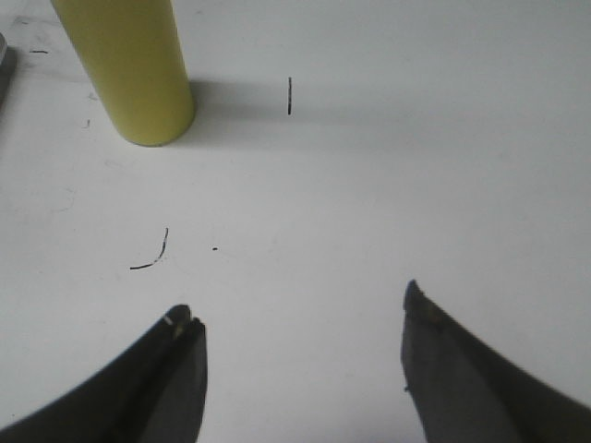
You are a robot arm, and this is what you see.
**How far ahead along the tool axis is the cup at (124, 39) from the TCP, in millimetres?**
168 mm.

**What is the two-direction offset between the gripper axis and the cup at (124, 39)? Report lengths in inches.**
It's 3.8 in to the left and 2.8 in up.

